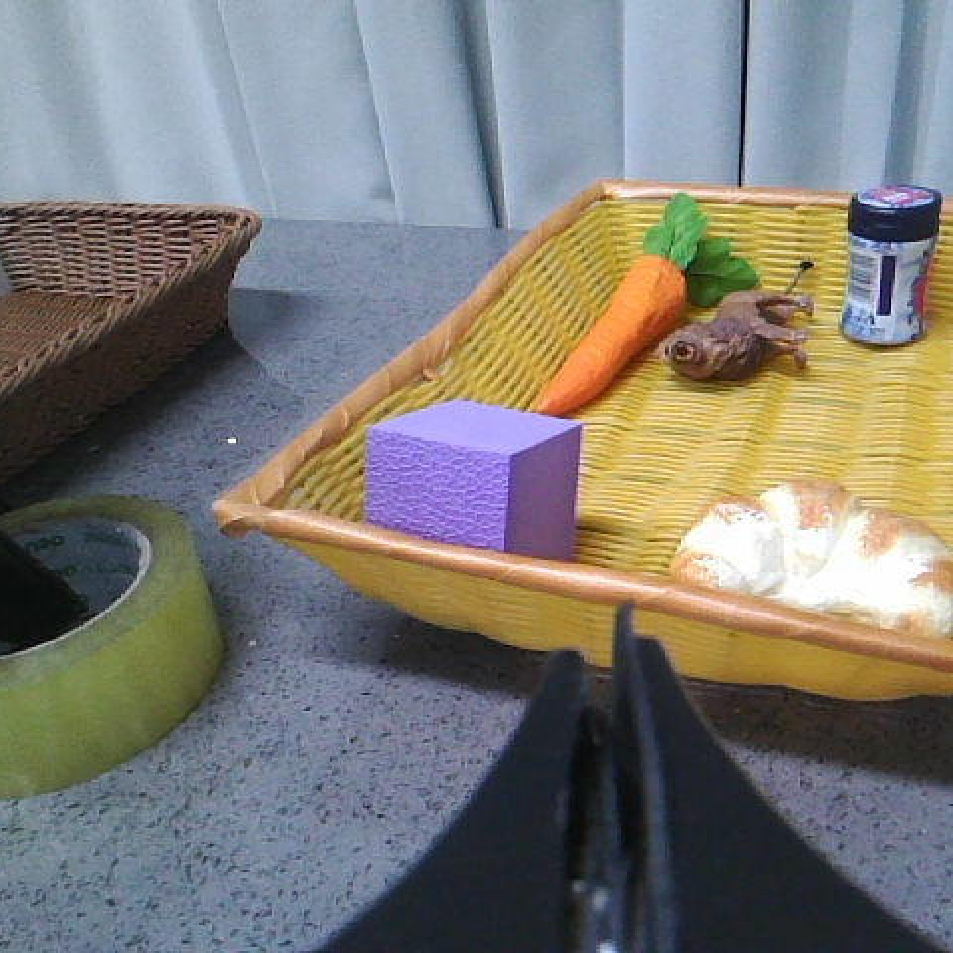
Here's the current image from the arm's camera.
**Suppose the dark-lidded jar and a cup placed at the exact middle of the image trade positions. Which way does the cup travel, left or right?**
right

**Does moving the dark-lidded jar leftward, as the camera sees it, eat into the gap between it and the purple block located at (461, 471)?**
yes

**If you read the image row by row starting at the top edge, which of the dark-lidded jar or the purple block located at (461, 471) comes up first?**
the dark-lidded jar

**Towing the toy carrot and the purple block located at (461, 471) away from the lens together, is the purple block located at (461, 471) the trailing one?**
yes

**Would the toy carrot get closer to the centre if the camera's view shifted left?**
no

